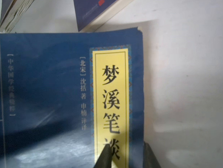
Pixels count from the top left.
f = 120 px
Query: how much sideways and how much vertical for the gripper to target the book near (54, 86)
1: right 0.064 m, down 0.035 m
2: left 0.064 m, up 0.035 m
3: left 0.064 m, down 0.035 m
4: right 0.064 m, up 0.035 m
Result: 2
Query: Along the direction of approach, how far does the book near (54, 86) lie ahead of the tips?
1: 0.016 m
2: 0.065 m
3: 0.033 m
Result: 3
